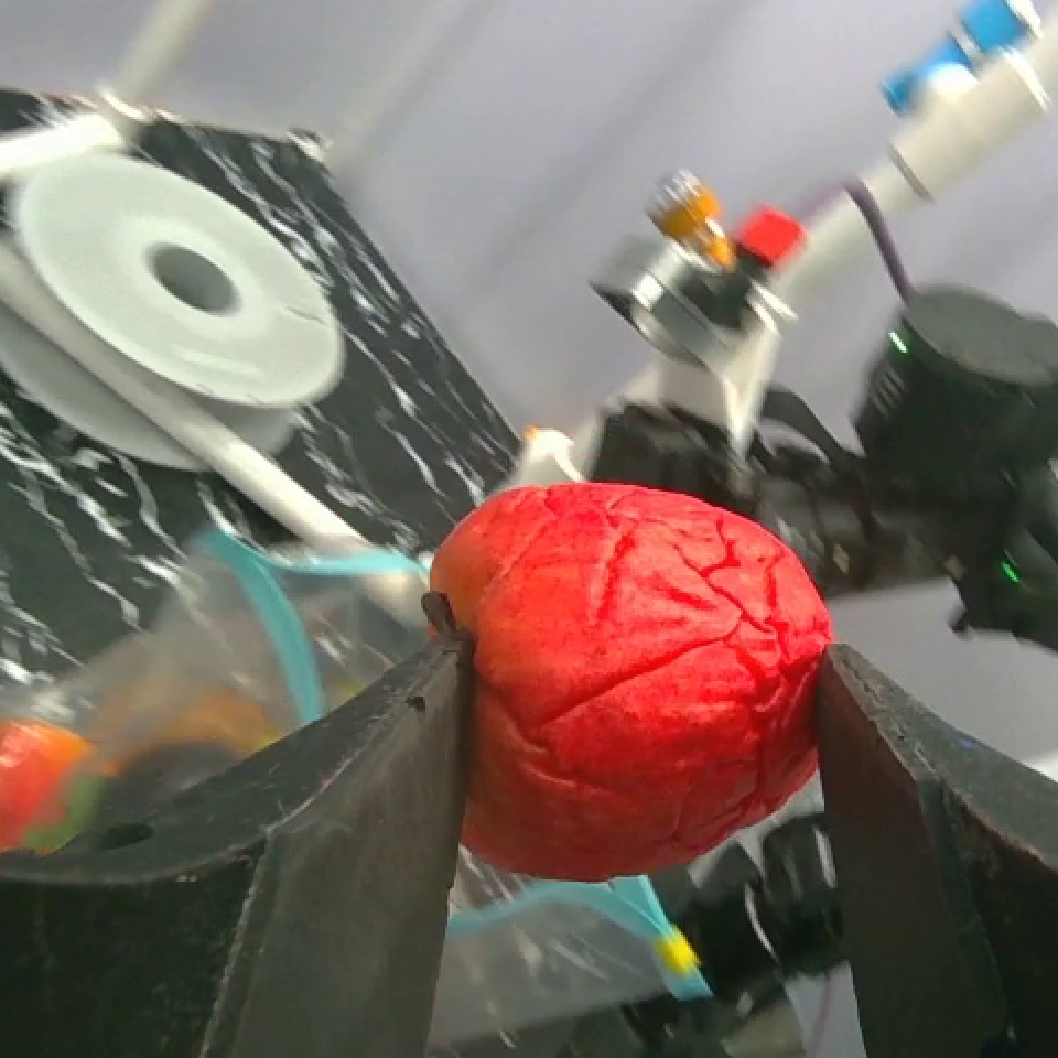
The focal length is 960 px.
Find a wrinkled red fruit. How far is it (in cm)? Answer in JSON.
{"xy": [633, 675], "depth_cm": 12.7}
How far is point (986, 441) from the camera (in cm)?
32.3
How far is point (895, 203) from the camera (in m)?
0.456
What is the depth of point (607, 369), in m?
0.894
